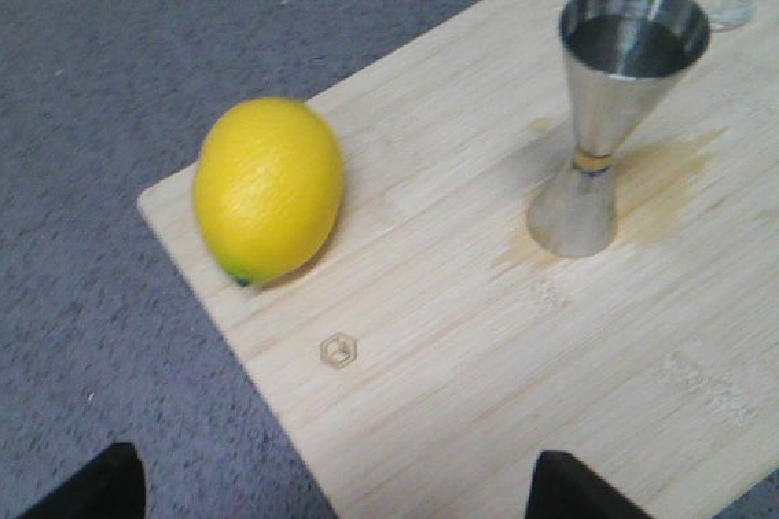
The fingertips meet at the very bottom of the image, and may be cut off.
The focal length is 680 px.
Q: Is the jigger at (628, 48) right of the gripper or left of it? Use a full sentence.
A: To center on the jigger at (628, 48), the arm must translate right.
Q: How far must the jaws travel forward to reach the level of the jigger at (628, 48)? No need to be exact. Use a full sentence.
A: Only counting the approach direction, the jigger at (628, 48) is forward of the fingertip plane by 16 centimeters.
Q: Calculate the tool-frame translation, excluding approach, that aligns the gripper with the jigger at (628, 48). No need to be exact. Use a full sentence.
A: It's 10 centimeters right and 7 centimeters up in the gripper's frame.
